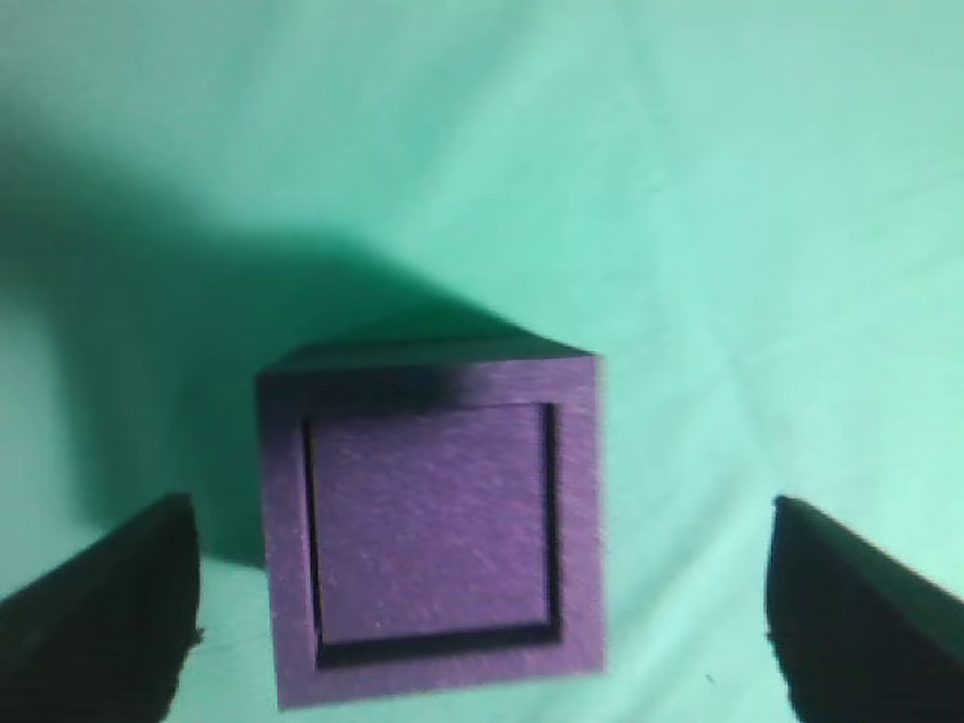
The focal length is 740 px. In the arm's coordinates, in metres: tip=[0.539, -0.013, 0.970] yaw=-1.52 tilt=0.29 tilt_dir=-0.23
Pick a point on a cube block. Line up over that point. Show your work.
Cube block: pixel (428, 520)
Going straight down, the gripper lands at: (452, 402)
Gap right in the image ≈ -0.005 m
Gap up in the image ≈ -0.029 m
Image right, in the arm's axes = (cos(yaw), sin(yaw)) = (cos(-1.52), sin(-1.52)) = (0.051, -0.999)
Image up, in the arm's axes = (-sin(yaw), cos(yaw)) = (0.999, 0.051)
Move = gap right * image right + gap up * image up = -0.005 * (0.051, -0.999) + (-0.029) * (0.999, 0.051) = (-0.029, 0.004) m
Goal = tip + move = (0.539, -0.013) + (-0.029, 0.004) = (0.510, -0.009) m
Length of the move = sqrt((-0.029)^2 + 0.004^2) = 0.029 m
Lined up already (within 0.02 m)? 0.029 >= 0.02, so no
